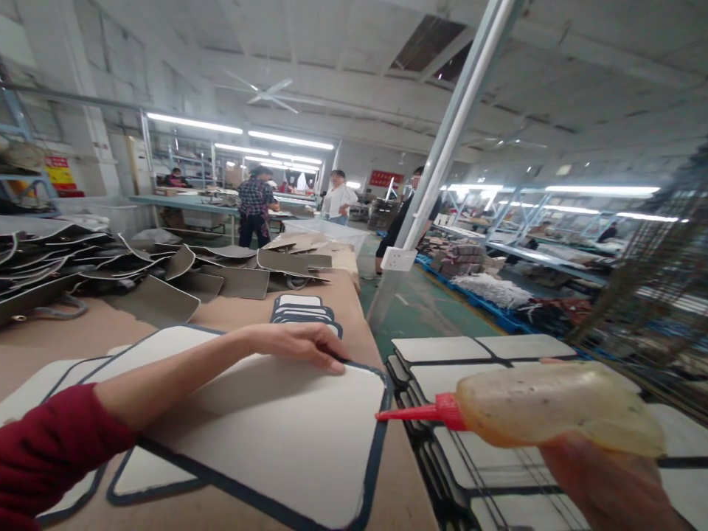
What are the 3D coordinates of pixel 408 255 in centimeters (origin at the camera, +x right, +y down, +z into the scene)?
(15.7, -3.9, 69.8)

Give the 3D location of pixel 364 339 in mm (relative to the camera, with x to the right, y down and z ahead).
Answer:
(31, 325, 760)

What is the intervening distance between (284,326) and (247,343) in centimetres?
3.9

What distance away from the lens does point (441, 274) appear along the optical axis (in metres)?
3.61

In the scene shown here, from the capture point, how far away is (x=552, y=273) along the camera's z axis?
3951 mm

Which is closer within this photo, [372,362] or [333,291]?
[372,362]

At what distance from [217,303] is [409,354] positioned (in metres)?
0.72

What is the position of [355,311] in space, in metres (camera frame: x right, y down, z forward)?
(0.005, 0.250, 0.949)

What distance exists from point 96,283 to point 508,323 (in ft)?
10.19

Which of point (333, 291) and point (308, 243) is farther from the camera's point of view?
point (308, 243)

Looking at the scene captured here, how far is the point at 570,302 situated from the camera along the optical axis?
2393mm

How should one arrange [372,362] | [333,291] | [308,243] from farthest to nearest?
[308,243], [333,291], [372,362]

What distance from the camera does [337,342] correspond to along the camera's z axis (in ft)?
0.85

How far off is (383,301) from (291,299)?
12.59 inches

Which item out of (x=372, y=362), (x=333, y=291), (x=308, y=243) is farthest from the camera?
(x=308, y=243)

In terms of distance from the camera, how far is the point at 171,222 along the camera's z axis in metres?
3.48

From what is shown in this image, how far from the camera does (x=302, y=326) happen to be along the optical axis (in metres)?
0.24

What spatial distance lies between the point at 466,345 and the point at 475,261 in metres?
2.68

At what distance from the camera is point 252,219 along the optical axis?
281.2 cm

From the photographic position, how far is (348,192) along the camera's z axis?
2.79 meters

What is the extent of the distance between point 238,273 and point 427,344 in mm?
790

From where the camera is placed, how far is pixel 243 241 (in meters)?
3.25

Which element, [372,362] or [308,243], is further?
[308,243]
